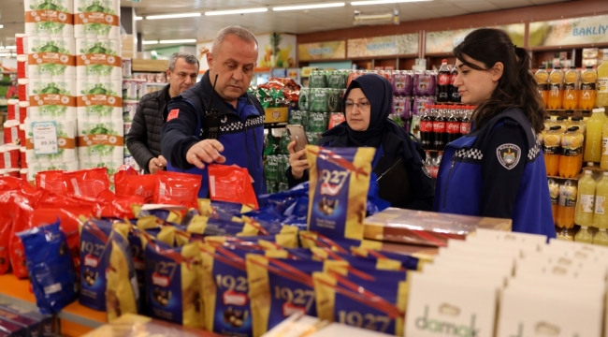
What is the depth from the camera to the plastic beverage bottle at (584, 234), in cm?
525.8
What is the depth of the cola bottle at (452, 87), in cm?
538.7
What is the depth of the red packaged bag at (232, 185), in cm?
197.3
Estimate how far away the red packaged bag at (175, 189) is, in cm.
194.0
